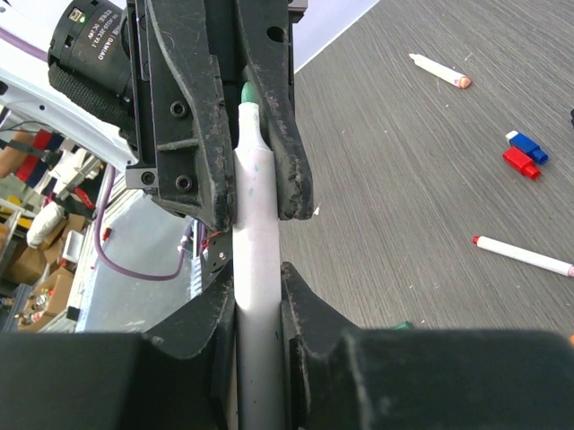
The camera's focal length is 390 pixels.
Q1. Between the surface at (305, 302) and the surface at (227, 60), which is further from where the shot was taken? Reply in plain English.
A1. The surface at (227, 60), it's more distant.

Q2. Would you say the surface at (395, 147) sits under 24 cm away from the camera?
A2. no

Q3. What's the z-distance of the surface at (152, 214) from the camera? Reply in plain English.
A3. 81.4 cm.

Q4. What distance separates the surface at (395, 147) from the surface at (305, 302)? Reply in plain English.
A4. approx 38.9 cm

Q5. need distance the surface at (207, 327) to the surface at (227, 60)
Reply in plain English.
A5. That's roughly 11.6 cm.

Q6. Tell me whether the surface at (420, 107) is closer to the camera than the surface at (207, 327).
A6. no

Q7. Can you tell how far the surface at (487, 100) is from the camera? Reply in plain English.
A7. Looks like 40.2 cm.

